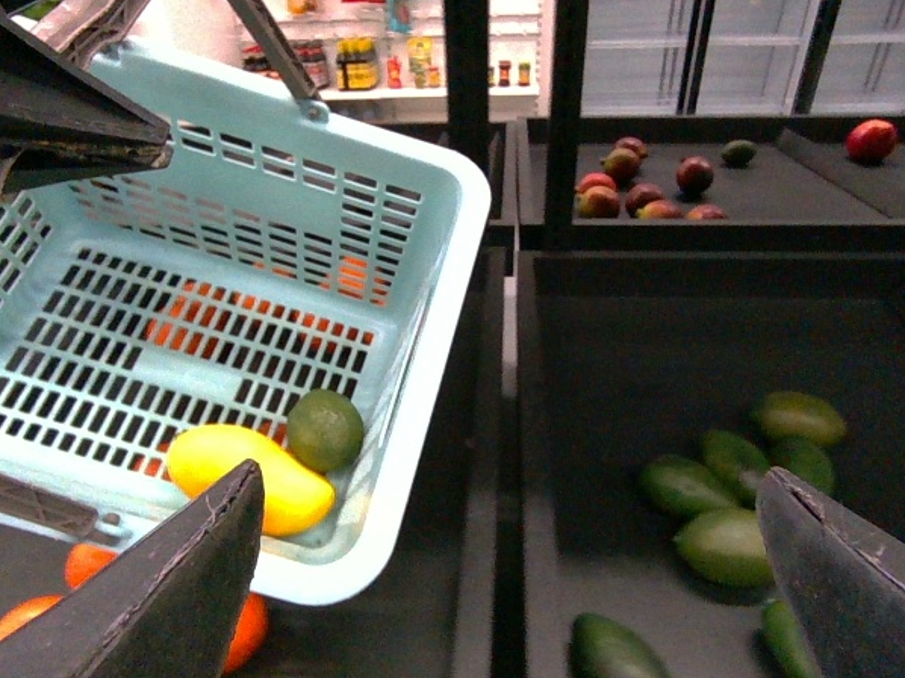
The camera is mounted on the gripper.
Laterally, the yellow mango lies away from the gripper tips by 189 millimetres left.
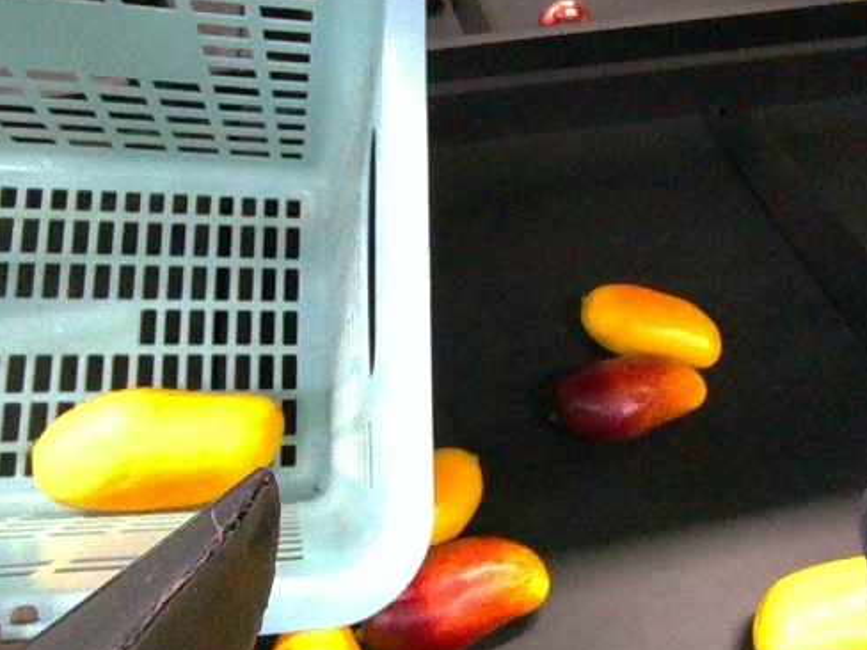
Laterally, the yellow mango seen at <137, 448> lies away from the gripper tips by 198 millimetres left.
